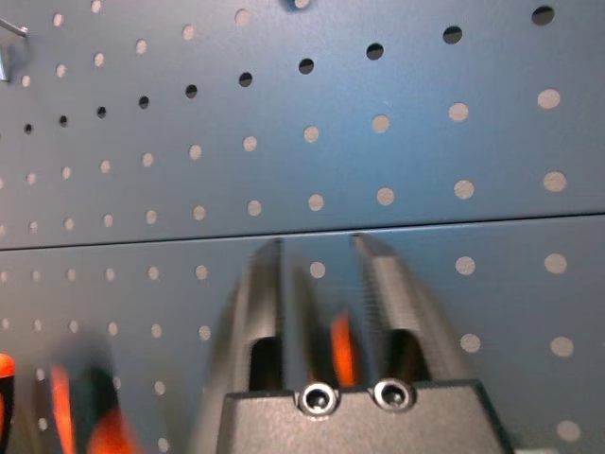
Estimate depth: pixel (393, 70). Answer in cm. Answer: 17.7 centimeters
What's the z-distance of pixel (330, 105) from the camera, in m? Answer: 0.188 meters
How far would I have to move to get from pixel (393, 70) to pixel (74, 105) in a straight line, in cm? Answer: 21.9 centimeters
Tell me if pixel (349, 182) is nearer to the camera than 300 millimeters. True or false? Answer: True
